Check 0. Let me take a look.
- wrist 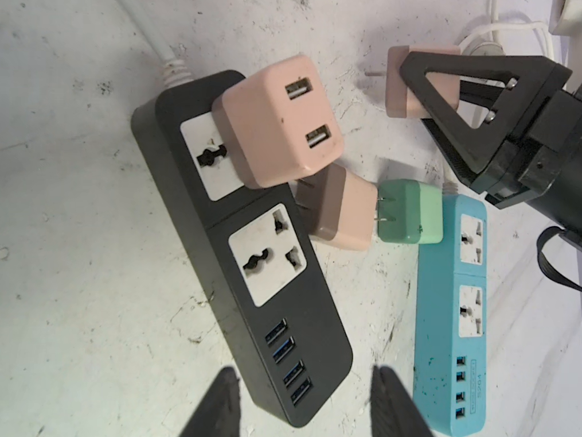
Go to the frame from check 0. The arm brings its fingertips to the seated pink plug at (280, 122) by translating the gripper 10 millimetres to the left, 38 millimetres up and 73 millimetres forward.
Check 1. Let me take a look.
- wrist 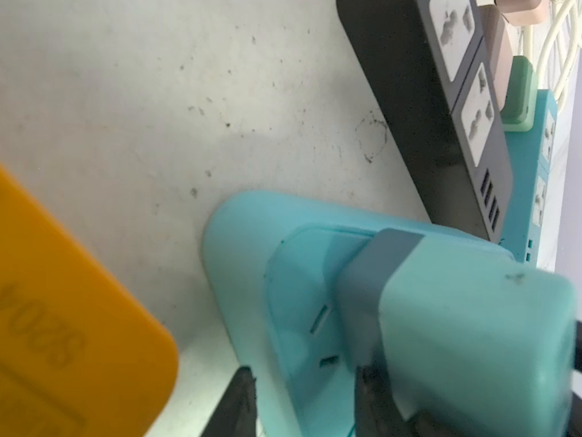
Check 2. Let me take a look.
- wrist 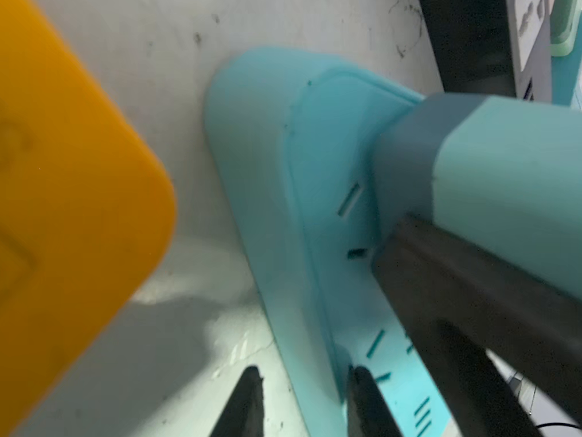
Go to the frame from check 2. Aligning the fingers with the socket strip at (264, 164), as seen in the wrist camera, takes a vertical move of 56 millimetres up.
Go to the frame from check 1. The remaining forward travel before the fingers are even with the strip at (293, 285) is 9 millimetres.
